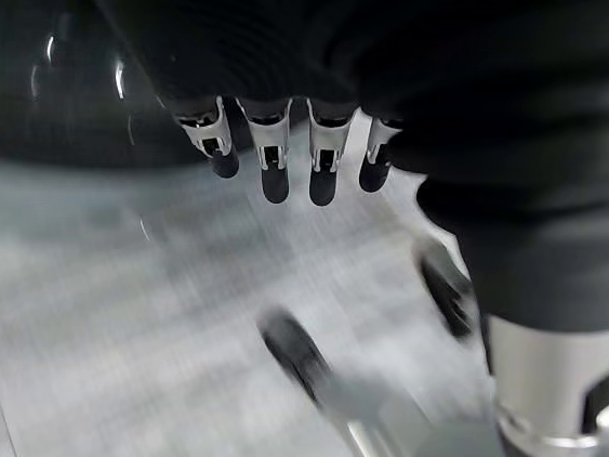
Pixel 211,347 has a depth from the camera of 0.564 m.
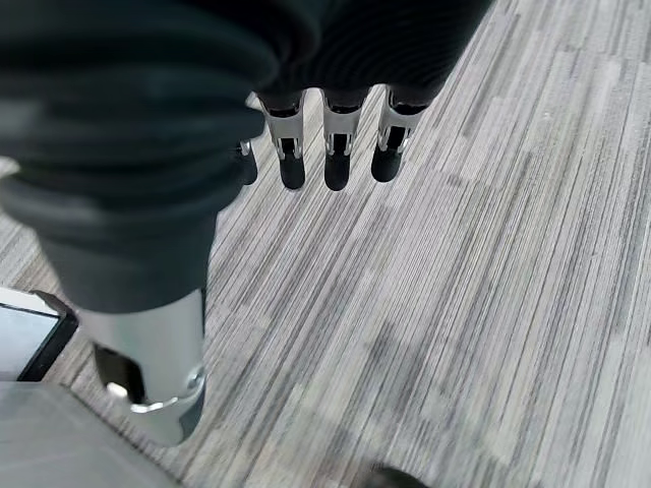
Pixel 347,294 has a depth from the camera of 0.576 m.
